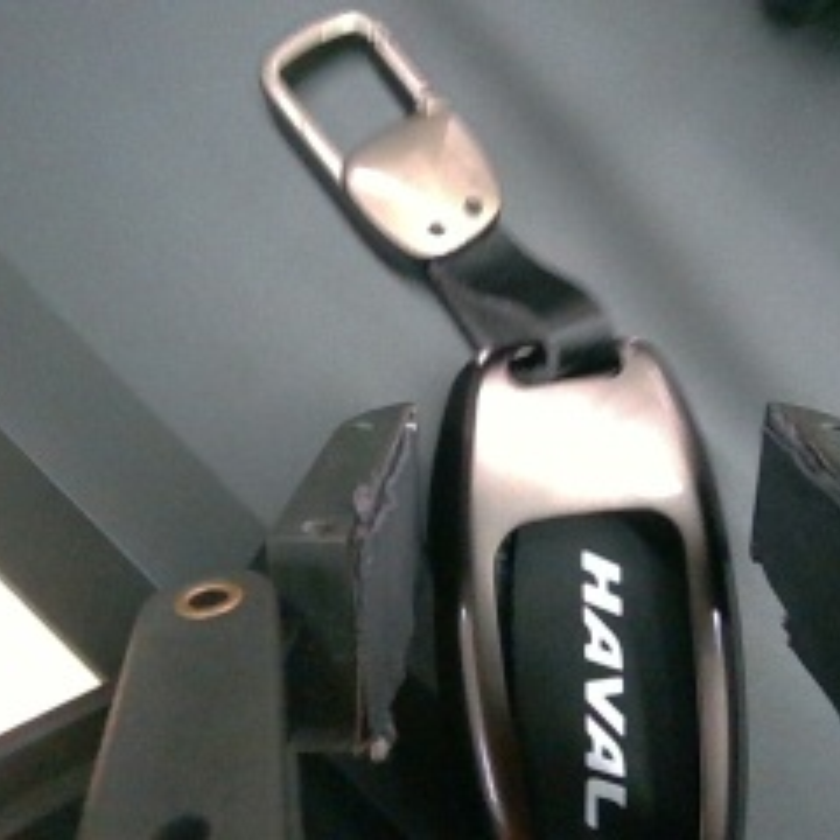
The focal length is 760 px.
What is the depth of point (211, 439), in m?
0.112
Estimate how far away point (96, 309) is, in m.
0.112
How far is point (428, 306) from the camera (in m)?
0.107
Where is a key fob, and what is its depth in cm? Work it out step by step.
Pixel: (579, 540)
Endpoints: (439, 605), (729, 584)
Span in the image = sqrt((729 - 439)^2 + (605 - 584)^2) = 291 px
Actual span ≈ 3.4 cm
Depth = focal length * actual span / span in the image = 760 * 3.4 / 291 = 8.9 cm
